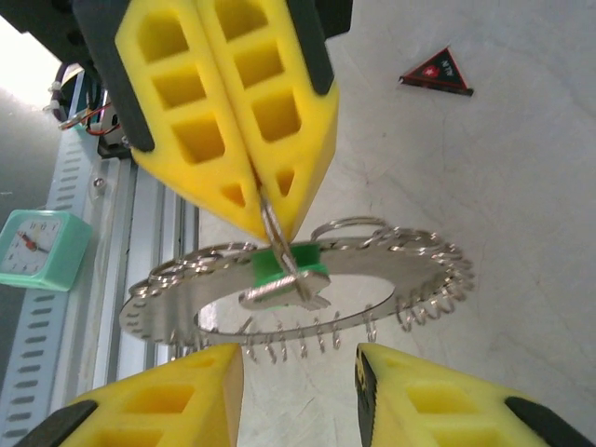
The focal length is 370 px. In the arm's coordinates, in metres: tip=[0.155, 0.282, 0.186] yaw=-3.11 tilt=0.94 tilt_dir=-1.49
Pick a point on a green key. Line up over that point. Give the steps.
Green key: pixel (281, 270)
Going straight down, the gripper lands at: (316, 394)
Offset right in the image ≈ -0.003 m
Offset up in the image ≈ 0.022 m
Image right, in the arm's axes = (cos(yaw), sin(yaw)) = (cos(-3.11), sin(-3.11)) = (-1.000, -0.032)
Image up, in the arm's axes = (-sin(yaw), cos(yaw)) = (0.032, -1.000)
Move = offset right × image right + offset up × image up = -0.003 × (-1.000, -0.032) + 0.022 × (0.032, -1.000) = (0.004, -0.022) m
Target = tip + move = (0.155, 0.282) + (0.004, -0.022) = (0.159, 0.260) m
Length of the move = √(0.004² + (-0.022)²) = 0.022 m
Already lined up (within 0.02 m)? 0.022 ≥ 0.02, so no
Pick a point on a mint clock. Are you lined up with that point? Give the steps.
Mint clock: pixel (36, 250)
Going straight down, the gripper lands at: (316, 394)
Offset right in the image ≈ -0.220 m
Offset up in the image ≈ 0.105 m
Image right, in the arm's axes = (cos(yaw), sin(yaw)) = (cos(-3.11), sin(-3.11)) = (-1.000, -0.032)
Image up, in the arm's axes = (-sin(yaw), cos(yaw)) = (0.032, -1.000)
Move = offset right × image right + offset up × image up = -0.220 × (-1.000, -0.032) + 0.105 × (0.032, -1.000) = (0.223, -0.098) m
Target = tip + move = (0.155, 0.282) + (0.223, -0.098) = (0.378, 0.184) m
Length of the move = √(0.223² + (-0.098)²) = 0.244 m
Lined up (within 0.02 m)? 0.244 ≥ 0.02, so no
